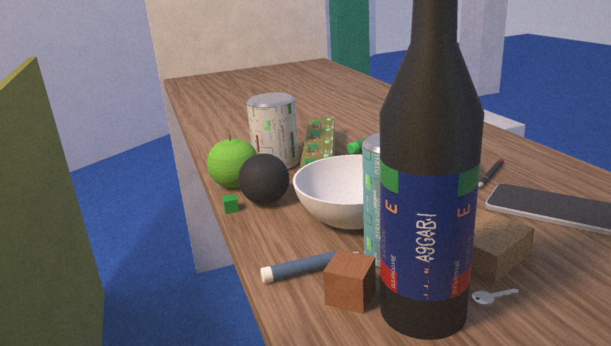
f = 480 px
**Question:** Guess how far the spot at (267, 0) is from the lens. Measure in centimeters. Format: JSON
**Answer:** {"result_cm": 147.7}

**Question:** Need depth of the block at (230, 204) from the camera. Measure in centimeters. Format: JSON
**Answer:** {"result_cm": 62.4}

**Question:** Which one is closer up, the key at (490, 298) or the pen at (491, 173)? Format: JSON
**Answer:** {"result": "key"}

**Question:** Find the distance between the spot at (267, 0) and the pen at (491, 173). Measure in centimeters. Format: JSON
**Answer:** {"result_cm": 103.9}

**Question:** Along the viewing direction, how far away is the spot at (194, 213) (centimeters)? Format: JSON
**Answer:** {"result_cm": 165.1}

